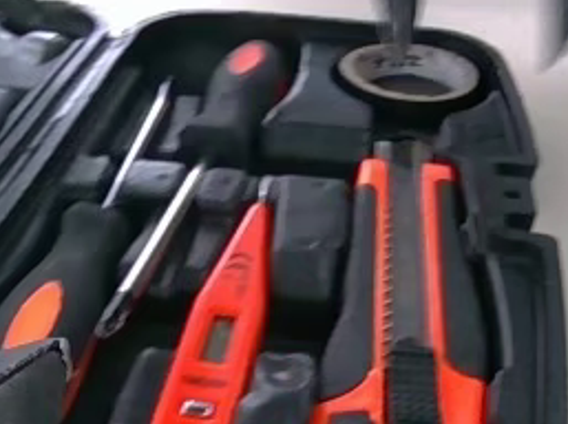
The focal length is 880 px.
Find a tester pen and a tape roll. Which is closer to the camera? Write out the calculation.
Tester pen: pixel (204, 372), depth ≈ 18.8 cm
Tape roll: pixel (405, 71), depth ≈ 31.5 cm
Compare the depths: 18.8 < 31.5
Answer: tester pen
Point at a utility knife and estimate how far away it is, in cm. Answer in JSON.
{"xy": [409, 312], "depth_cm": 20.8}
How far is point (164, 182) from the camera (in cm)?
24.5
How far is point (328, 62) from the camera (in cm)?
31.7
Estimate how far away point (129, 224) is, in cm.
23.7
